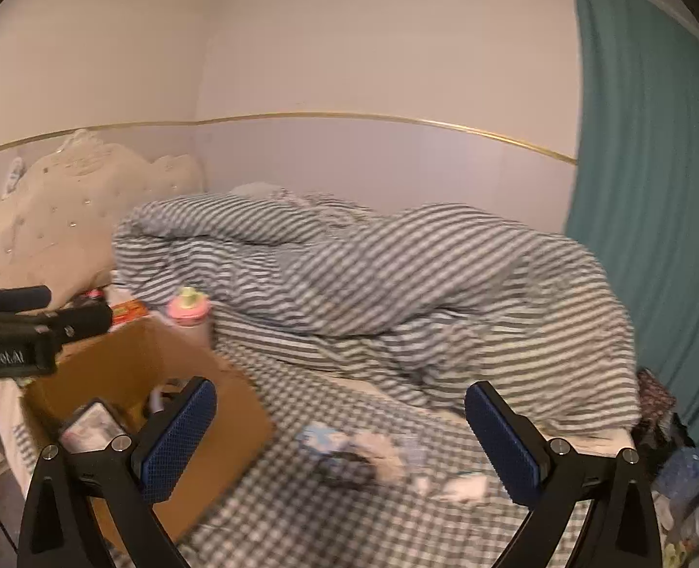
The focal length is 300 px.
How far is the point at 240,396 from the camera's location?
332 millimetres

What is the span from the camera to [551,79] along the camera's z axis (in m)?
0.823

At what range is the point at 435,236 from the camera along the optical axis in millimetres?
457

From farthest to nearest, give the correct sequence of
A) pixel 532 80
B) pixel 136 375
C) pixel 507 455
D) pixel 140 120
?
pixel 140 120, pixel 532 80, pixel 136 375, pixel 507 455

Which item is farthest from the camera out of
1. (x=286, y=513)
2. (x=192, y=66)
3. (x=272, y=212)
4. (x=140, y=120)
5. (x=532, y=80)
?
(x=192, y=66)

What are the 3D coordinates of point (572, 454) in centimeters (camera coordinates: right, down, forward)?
(6.4, 4.7, 5.7)

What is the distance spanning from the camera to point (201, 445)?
265mm

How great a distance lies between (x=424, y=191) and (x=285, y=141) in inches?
29.25

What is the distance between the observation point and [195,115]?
4.975 ft

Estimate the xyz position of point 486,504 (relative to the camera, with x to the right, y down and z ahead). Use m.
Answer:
(0.201, 0.315, 0.312)

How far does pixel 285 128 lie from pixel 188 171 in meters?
0.658

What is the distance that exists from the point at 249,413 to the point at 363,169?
119.5cm

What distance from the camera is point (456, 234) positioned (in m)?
0.456

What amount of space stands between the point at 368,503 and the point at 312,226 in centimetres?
60.7

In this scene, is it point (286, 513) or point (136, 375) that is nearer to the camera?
point (286, 513)

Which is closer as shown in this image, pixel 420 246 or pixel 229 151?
pixel 420 246

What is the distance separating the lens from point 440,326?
456mm

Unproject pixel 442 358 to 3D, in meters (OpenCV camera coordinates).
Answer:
(0.149, 0.118, 0.450)

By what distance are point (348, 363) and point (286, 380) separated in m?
0.125

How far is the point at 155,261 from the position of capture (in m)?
0.644

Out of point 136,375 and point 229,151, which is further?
point 229,151

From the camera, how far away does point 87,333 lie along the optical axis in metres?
0.114

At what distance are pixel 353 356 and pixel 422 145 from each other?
1.000m
